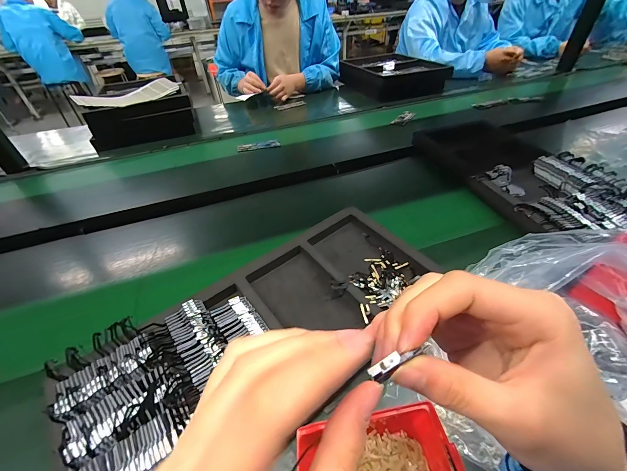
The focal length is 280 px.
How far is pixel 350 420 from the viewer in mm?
100

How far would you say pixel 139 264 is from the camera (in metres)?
0.506

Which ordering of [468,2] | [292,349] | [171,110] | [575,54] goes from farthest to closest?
1. [468,2]
2. [575,54]
3. [171,110]
4. [292,349]

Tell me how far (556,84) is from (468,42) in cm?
42.3

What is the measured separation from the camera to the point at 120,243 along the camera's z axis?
1.009 meters

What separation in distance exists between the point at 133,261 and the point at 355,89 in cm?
124.1

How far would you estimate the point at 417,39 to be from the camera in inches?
48.42

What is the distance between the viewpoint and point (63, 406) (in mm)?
296

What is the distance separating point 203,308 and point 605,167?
30.69 inches

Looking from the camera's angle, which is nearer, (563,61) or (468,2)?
(563,61)

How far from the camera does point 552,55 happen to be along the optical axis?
1294mm

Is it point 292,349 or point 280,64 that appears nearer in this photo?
point 292,349

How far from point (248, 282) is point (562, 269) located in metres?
0.409

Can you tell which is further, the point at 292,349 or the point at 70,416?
the point at 70,416

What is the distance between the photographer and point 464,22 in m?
1.281

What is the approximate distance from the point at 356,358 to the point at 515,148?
786 mm

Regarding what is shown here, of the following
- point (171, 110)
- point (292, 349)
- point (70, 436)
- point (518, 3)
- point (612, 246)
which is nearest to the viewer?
point (292, 349)

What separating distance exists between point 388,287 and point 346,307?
65mm

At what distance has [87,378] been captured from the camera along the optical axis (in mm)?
318

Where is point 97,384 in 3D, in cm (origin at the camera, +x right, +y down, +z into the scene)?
(-23.7, 16.4, 31.2)

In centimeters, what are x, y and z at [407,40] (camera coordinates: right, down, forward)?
(42.4, -87.5, 128.1)

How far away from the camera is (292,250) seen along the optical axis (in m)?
0.464

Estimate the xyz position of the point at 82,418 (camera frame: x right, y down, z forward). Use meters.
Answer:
(-0.236, 0.186, 0.291)
